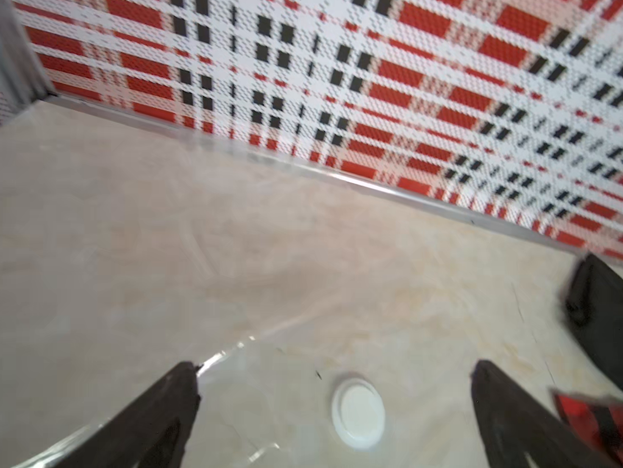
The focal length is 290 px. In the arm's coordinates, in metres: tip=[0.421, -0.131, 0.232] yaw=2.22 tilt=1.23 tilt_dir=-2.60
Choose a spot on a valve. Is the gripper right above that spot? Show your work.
Valve: at (358, 413)
Going straight down, the gripper lands at: (259, 450)
Offset right in the picture: about 0.093 m
Offset up in the picture: about 0.030 m
Picture right, in the arm's axes = (cos(yaw), sin(yaw)) = (cos(2.22), sin(2.22)) = (-0.605, 0.797)
Picture up, in the arm's axes = (-sin(yaw), cos(yaw)) = (-0.797, -0.605)
Move = offset right * picture right + offset up * picture up = 0.093 * (-0.605, 0.797) + 0.030 * (-0.797, -0.605) = (-0.080, 0.056) m
New position = tip + move = (0.421, -0.131) + (-0.080, 0.056) = (0.341, -0.075) m
Length of the move = sqrt((-0.080)^2 + 0.056^2) = 0.098 m
Lined up (within 0.02 m)? 0.098 >= 0.02, so no
